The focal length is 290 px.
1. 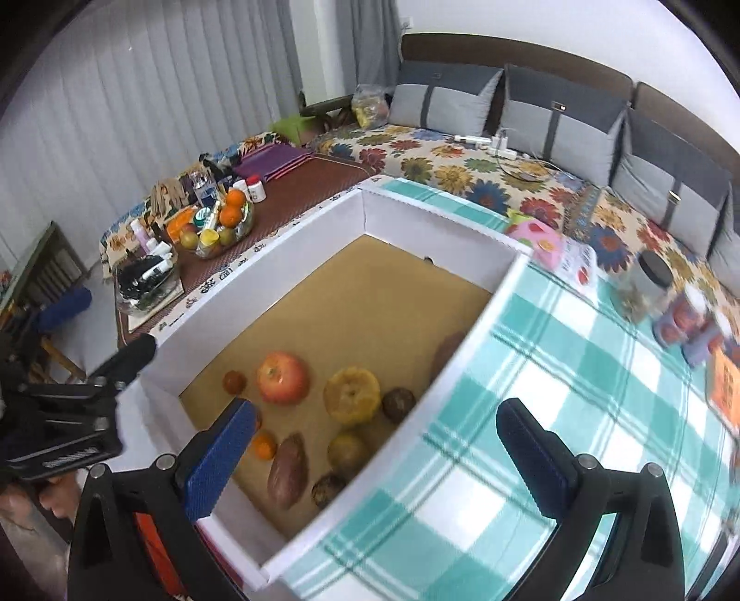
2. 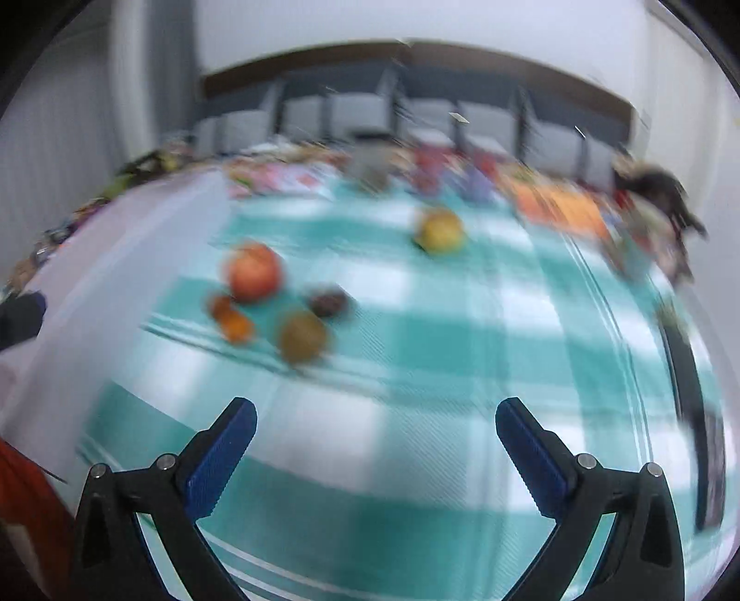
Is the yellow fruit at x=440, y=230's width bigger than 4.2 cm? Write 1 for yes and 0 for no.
1
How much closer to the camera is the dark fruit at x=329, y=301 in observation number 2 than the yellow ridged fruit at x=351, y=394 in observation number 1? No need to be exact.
4 cm
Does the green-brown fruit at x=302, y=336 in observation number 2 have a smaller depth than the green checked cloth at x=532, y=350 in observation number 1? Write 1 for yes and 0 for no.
1
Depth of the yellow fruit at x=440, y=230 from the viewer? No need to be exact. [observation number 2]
32 cm
